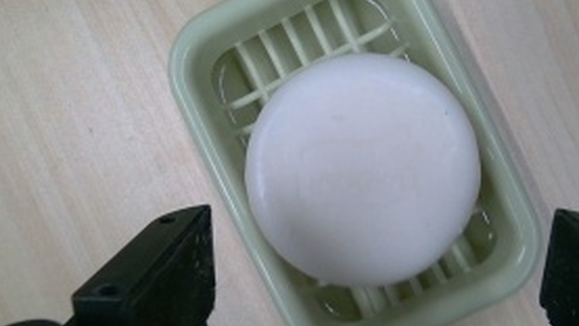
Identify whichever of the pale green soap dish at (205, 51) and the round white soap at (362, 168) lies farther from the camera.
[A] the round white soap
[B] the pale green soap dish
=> [B]
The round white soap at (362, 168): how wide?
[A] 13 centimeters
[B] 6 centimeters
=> [B]
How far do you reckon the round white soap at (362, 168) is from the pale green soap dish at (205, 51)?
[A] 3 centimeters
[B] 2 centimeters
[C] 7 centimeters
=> [C]
